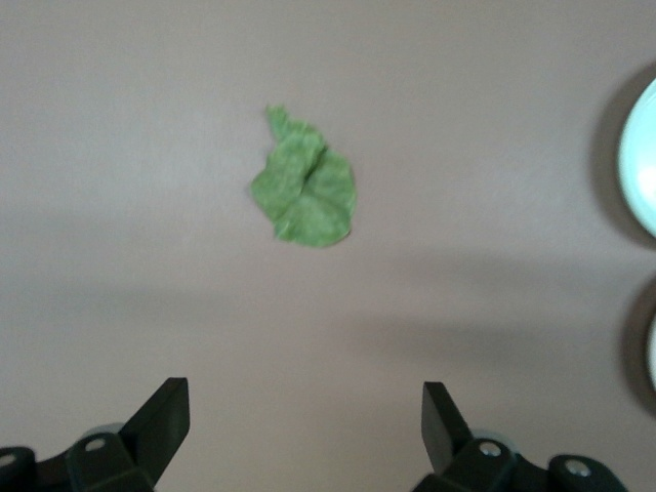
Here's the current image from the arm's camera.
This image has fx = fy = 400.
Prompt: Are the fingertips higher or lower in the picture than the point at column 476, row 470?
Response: higher

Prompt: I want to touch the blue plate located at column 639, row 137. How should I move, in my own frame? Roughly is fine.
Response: 309 mm to the right / 152 mm up / 233 mm forward

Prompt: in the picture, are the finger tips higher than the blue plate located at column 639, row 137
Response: no

